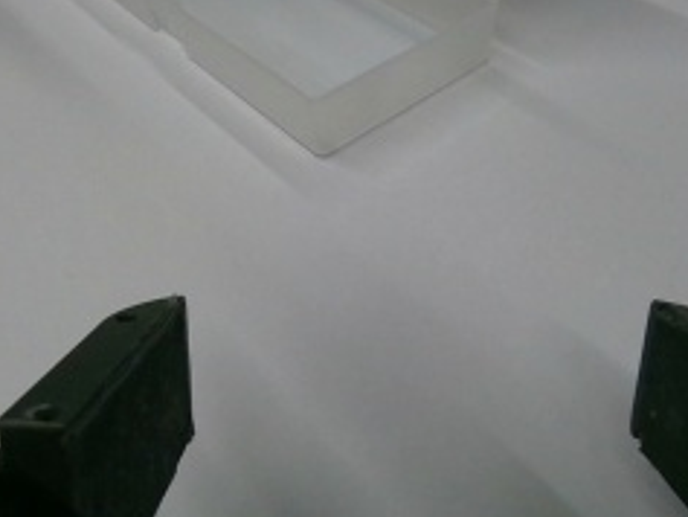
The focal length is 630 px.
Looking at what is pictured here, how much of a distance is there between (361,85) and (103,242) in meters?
0.08

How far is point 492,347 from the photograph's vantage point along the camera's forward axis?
0.13 metres

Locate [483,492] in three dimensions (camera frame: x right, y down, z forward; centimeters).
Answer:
(2.6, 4.3, 11.4)

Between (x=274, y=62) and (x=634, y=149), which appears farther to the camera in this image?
(x=274, y=62)

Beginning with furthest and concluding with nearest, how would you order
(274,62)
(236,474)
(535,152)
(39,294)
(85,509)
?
1. (274,62)
2. (535,152)
3. (39,294)
4. (236,474)
5. (85,509)

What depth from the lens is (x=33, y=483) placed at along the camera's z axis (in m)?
0.06

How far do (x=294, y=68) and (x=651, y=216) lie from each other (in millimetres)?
113

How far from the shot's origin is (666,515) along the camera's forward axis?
0.11 metres

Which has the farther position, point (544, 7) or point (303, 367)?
point (544, 7)

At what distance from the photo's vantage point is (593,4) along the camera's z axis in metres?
0.21

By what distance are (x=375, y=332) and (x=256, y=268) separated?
34 mm

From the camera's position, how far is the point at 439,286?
14.4cm

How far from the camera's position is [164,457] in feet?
0.27

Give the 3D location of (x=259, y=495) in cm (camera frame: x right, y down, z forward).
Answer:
(-1.6, 4.4, 11.6)

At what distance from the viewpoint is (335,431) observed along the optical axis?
0.12 meters

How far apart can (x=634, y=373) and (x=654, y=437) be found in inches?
1.14

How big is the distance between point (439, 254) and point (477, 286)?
0.01m

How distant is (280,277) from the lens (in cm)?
14.9

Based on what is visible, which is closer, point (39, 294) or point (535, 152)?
point (39, 294)

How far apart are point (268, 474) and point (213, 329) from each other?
3.7 cm

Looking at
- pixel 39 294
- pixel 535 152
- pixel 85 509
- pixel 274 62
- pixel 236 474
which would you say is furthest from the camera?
pixel 274 62

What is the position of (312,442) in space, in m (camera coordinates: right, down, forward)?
(-0.006, 0.036, 0.122)

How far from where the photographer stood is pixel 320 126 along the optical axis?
167 mm
